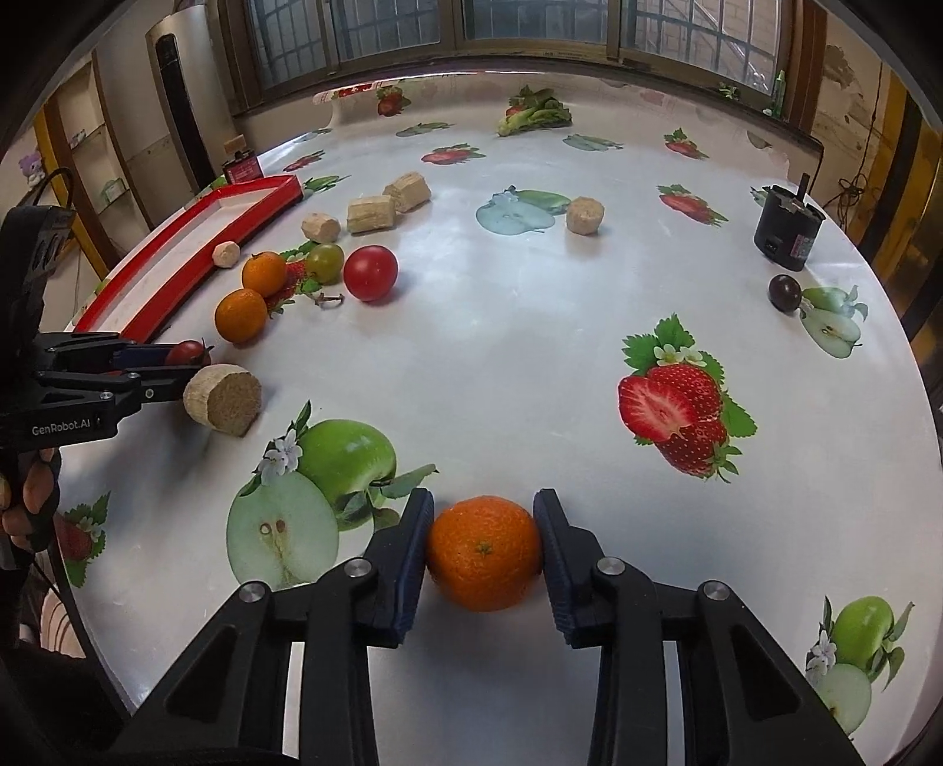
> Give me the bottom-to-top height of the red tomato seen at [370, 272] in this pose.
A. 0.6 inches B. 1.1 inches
B. 1.1 inches
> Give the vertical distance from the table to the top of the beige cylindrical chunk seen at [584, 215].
0.9 inches.
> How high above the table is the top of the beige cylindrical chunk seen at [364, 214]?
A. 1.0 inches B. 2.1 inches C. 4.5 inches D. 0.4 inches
A. 1.0 inches
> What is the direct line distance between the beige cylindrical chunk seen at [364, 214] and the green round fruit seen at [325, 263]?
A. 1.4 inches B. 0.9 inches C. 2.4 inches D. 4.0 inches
C. 2.4 inches
